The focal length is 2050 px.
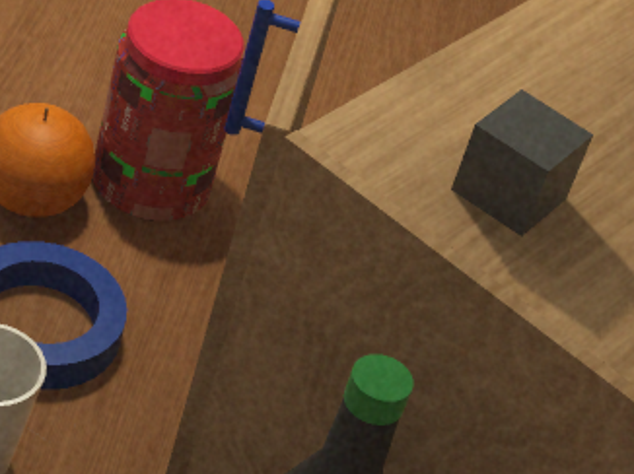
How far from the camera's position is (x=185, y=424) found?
122.3 centimetres

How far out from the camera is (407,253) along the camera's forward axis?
103.9 cm

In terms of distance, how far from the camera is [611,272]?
104.5cm

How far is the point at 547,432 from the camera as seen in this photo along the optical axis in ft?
3.37

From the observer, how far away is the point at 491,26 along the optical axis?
1179 millimetres

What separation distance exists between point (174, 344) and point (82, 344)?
7.7cm

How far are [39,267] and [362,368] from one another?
45.4cm

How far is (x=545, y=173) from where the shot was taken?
3.350 feet

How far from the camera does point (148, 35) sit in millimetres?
1389

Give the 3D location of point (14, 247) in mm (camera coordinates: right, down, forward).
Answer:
(-204, 7, 1381)

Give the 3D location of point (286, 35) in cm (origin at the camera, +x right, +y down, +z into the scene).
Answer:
(-2.4, -16.4, 166.5)

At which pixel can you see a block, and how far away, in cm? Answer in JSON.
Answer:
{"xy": [522, 162], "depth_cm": 102.7}

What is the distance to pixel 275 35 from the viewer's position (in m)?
1.66
